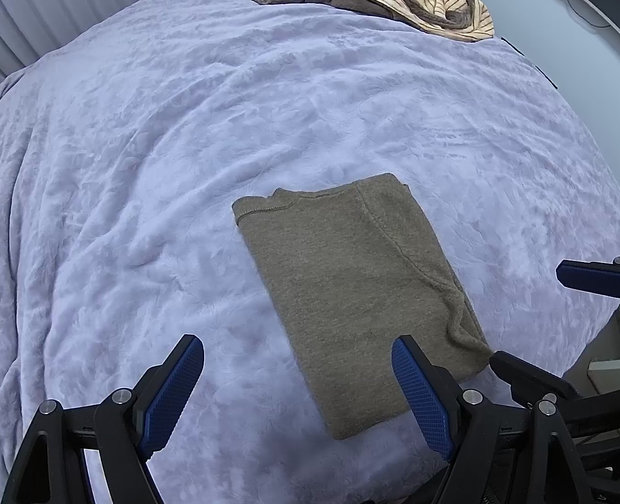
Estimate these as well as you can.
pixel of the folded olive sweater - <358, 288>
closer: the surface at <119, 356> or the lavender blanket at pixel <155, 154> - the surface at <119, 356>
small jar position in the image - not in frame
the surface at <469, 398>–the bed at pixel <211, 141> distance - 0.44 m
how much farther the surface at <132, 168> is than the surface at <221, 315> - 0.08 m
